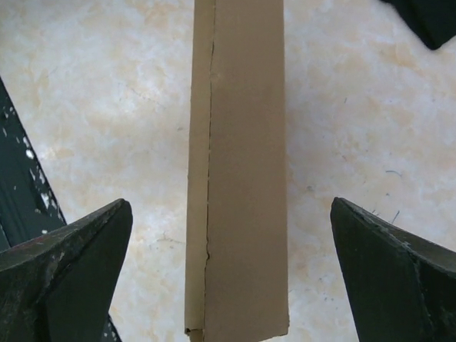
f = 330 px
<question>Left or right in the image: which way should the black cloth seen at (440,0) be moved to line up with the gripper?</question>
<answer>left</answer>
<question>Tell me if the black cloth seen at (440,0) is up or down from the cardboard seen at (236,247) in this photo.</question>
<answer>up</answer>
<question>To reach where the cardboard seen at (236,247) sits, must the black cloth seen at (440,0) move closer to the camera or farther from the camera?</question>
<answer>closer</answer>
<question>Against the black cloth seen at (440,0), is the cardboard seen at (236,247) positioned right or left in this shot?</question>
<answer>left</answer>
